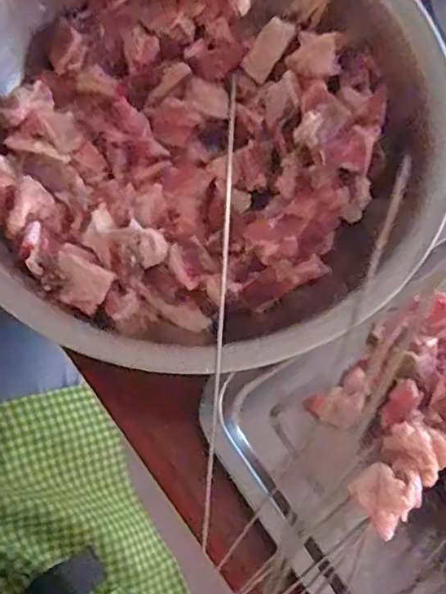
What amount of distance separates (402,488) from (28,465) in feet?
1.335

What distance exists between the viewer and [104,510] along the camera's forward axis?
1.944 feet

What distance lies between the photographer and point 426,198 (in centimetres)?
35.0

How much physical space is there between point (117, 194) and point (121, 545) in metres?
0.367

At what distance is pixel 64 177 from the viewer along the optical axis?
0.374 m

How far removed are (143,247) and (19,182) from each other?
80 mm

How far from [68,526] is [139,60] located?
387 mm

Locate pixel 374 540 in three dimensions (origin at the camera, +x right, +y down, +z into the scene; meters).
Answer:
(0.097, 0.158, 0.387)

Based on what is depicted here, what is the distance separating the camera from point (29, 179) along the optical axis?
36.1 centimetres

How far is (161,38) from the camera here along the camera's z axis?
41.0 centimetres

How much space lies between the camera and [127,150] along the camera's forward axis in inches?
15.48

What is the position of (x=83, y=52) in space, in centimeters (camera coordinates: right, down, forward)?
(-8.7, -14.6, 40.3)

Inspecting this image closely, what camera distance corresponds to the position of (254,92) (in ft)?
1.363

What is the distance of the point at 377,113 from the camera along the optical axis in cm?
38.8

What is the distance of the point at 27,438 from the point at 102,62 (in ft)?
1.092

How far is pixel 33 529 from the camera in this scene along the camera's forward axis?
0.516 metres

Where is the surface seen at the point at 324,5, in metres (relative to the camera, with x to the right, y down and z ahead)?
(0.059, -0.171, 0.415)

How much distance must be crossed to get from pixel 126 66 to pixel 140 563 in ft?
1.445
